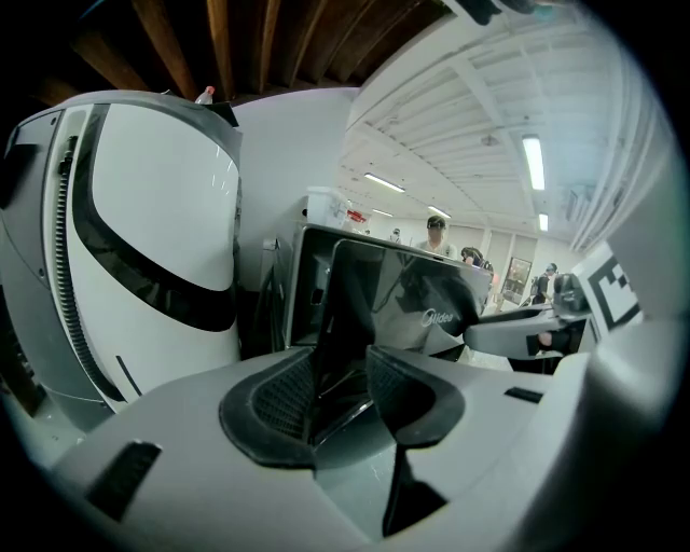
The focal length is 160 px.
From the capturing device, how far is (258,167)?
3.626 feet

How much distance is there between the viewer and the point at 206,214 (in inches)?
9.06

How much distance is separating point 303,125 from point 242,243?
1182 mm

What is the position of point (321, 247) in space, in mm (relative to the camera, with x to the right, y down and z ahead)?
(-21, -25, 159)

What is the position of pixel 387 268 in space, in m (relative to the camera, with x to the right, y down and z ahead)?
(0.032, -0.003, 0.113)

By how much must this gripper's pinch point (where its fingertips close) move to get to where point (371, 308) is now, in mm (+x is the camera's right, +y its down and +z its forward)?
(12, -27, 4)

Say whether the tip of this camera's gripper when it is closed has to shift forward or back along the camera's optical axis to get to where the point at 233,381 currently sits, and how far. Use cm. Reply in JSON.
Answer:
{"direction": "back", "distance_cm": 4.8}

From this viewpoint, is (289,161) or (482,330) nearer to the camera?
(482,330)

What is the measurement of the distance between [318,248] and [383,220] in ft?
20.925

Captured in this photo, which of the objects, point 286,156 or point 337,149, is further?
point 337,149

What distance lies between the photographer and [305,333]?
6.95 inches

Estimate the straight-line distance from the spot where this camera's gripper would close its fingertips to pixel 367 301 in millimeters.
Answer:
34

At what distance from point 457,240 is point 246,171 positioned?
254.36 inches

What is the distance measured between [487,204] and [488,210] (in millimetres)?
526

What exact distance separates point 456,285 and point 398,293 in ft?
0.228

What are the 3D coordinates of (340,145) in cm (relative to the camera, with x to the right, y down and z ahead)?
(-3.1, -128.8, 139.4)

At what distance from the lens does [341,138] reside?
1.372 metres

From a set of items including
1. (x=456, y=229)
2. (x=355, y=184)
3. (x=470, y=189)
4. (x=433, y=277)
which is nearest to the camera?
(x=433, y=277)

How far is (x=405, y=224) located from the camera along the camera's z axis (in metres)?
5.584

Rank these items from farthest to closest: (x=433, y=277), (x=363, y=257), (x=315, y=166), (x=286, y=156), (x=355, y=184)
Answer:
(x=355, y=184) → (x=315, y=166) → (x=286, y=156) → (x=433, y=277) → (x=363, y=257)

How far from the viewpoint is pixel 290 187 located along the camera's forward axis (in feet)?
4.298

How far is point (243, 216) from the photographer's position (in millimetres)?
1186

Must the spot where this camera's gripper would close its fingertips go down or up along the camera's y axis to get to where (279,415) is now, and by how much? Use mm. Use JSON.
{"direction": "down", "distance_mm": 27}

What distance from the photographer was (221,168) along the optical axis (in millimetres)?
232

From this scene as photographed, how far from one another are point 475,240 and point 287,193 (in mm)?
6138

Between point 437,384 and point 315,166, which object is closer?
point 437,384

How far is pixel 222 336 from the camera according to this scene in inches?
11.92
